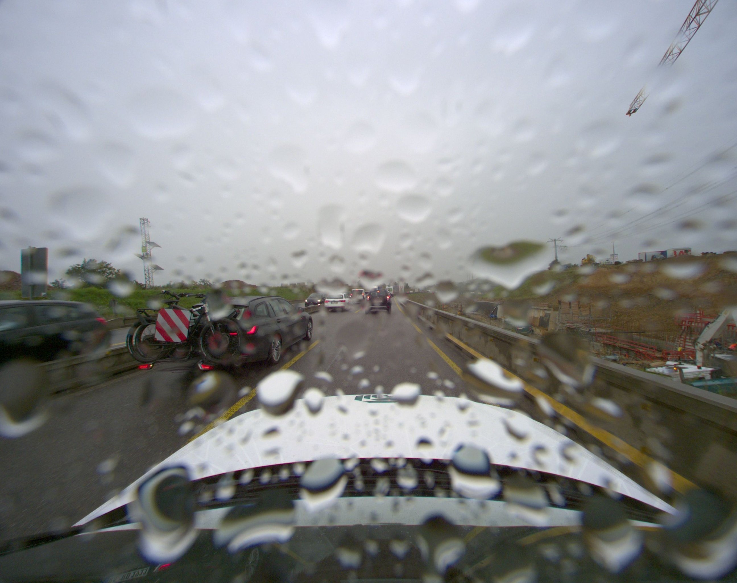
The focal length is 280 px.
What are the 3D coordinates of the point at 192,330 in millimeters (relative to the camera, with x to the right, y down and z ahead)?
(-2713, 591, 4126)

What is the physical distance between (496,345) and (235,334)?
14.7ft

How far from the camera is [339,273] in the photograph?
2039cm

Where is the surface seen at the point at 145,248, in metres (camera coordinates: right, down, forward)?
(-31.25, -5.57, 37.80)

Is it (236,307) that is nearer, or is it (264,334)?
(236,307)

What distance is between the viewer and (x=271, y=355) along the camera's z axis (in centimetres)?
490

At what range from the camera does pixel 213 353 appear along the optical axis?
4.16 meters

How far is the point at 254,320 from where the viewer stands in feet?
16.6

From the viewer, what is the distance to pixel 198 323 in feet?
13.7

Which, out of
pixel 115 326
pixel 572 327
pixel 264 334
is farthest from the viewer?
pixel 572 327

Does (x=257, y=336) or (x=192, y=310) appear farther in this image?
(x=257, y=336)

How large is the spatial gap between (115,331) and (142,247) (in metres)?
44.6

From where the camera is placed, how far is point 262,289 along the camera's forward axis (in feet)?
162

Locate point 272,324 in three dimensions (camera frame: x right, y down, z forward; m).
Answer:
(-2.10, 0.70, 5.73)

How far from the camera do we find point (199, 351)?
161 inches

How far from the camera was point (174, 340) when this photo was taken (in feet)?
13.1

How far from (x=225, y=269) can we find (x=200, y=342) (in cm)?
116

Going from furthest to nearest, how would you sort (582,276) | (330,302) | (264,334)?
(582,276) > (330,302) > (264,334)

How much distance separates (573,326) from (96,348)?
2342 inches

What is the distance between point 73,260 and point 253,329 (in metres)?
2.39

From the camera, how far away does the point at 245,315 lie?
4.43 metres

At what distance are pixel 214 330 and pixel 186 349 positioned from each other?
446 millimetres
